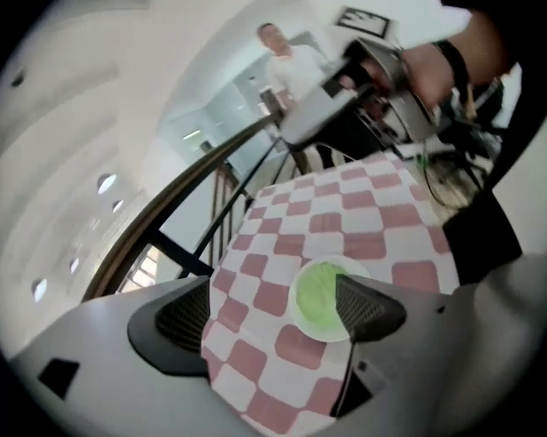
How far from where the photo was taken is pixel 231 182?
2.373 metres

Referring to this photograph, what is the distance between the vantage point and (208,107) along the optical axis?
9.698 ft

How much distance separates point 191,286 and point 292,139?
14.5 centimetres

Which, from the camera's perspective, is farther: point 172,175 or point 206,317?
point 172,175

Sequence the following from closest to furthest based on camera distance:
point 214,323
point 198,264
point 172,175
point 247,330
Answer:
point 247,330 → point 214,323 → point 198,264 → point 172,175

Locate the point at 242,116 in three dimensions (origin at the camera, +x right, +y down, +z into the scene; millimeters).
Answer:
(-862, -2835, 3084)

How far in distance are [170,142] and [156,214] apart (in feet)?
10.721

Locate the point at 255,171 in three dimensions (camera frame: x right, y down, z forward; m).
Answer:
(-0.111, -0.294, 0.805)

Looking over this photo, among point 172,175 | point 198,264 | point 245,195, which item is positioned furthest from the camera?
point 172,175

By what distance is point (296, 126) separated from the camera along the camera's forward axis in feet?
0.364

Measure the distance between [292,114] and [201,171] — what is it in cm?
48.2

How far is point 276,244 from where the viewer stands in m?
0.358

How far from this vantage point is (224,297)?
30.8 cm

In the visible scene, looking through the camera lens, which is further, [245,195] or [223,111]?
[223,111]

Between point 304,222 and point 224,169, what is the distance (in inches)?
90.30

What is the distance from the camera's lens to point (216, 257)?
6.327 ft

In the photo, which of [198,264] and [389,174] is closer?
[389,174]

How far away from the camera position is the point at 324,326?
171 millimetres

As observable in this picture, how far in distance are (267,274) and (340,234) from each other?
19.2 centimetres

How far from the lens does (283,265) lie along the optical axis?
0.301 m

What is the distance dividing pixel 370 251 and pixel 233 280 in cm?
33.2

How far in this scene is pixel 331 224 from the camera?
0.310 m

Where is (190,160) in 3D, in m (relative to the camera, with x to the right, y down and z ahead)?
(-1.991, -1.385, 2.735)
